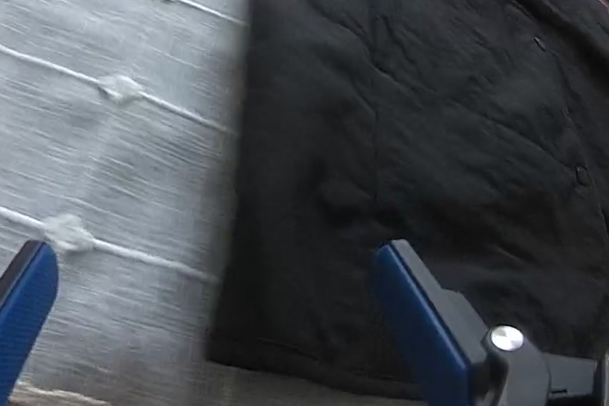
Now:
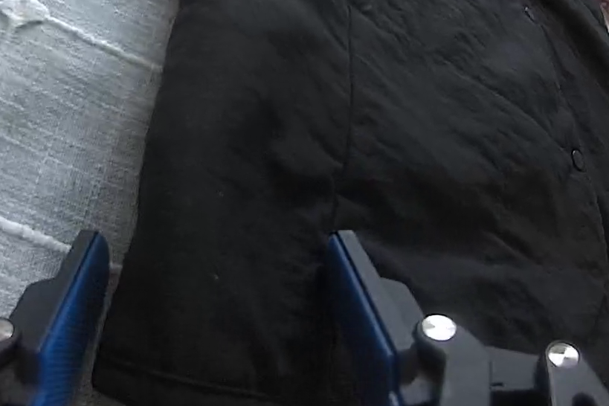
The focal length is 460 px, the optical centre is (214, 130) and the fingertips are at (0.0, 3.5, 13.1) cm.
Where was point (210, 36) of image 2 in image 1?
[273, 113]
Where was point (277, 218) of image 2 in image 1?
[325, 239]
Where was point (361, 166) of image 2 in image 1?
[385, 199]
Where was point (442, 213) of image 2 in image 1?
[450, 231]
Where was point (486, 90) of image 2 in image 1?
[493, 124]
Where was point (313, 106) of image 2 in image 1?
[348, 157]
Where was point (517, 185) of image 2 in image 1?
[520, 204]
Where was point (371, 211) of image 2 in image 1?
[394, 231]
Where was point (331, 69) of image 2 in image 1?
[361, 127]
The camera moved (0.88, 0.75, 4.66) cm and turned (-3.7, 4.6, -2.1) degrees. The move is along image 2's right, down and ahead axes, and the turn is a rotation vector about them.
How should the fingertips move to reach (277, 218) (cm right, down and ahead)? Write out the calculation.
In image 1: (325, 239)
Lens distortion: small
With the camera's turn undone = (325, 239) rotated by (3.7, -4.6, 2.1) degrees = (282, 210)
Disparity in y = 210 - 218 = -8 px, too small to triangulate
Depth by eye ~ 12.0 cm
Right of the camera = (x - centre x) * depth / focal length = (277 - 214) * 12.0 / 460 = 1.6 cm
Down from the camera = (y - centre y) * depth / focal length = (218 - 130) * 12.0 / 460 = 2.3 cm
From the fingertips = (right, down, depth) - fingertips = (1.6, 2.3, 12.0) - (0.0, 3.5, 13.1) = (1.6, -1.2, -1.1) cm
If I closed now, would that point be between the fingertips? maybe
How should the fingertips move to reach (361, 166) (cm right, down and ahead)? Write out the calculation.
In image 1: (385, 199)
Lens distortion: too large to triangulate
Depth by eye ~ 14.4 cm
Right of the camera ~ 4.8 cm
Down from the camera ~ 1.2 cm
From the fingertips = (right, down, depth) - fingertips = (4.8, 1.2, 14.4) - (0.0, 3.5, 13.1) = (4.8, -2.3, 1.3) cm
If I closed now, would that point be between the fingertips? no
